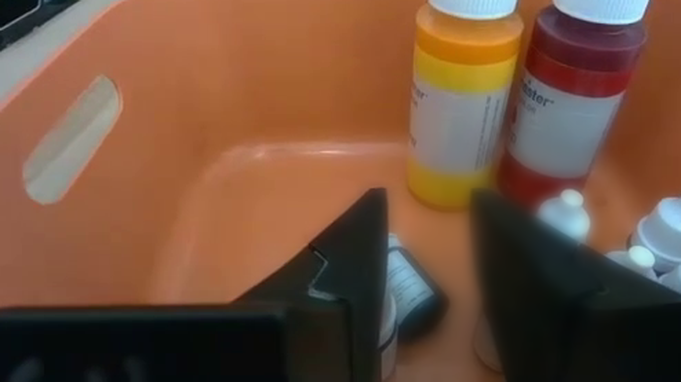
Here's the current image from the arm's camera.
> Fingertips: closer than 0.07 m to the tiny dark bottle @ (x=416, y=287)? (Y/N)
Y
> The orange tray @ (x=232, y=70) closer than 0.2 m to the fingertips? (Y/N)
Y
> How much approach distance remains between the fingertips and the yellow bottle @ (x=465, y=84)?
around 0.042 m
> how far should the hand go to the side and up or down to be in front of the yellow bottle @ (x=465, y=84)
right 0.011 m, then up 0.022 m
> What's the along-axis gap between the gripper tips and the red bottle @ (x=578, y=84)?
around 0.042 m
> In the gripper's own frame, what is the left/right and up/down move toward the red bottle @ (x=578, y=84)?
right 0.047 m, then up 0.022 m
